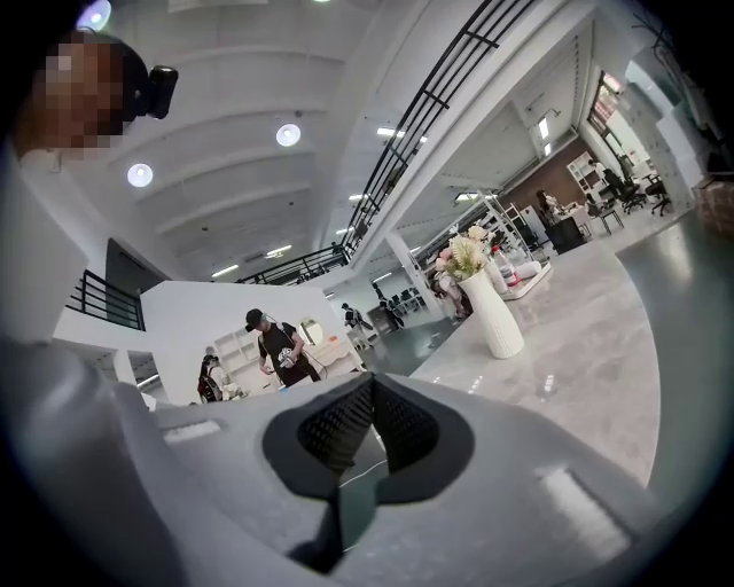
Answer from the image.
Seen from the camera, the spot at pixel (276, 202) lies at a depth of 19 ft.
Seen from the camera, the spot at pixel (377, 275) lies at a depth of 22 ft.
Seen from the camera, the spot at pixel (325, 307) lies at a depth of 13 ft.
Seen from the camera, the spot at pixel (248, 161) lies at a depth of 12 ft.
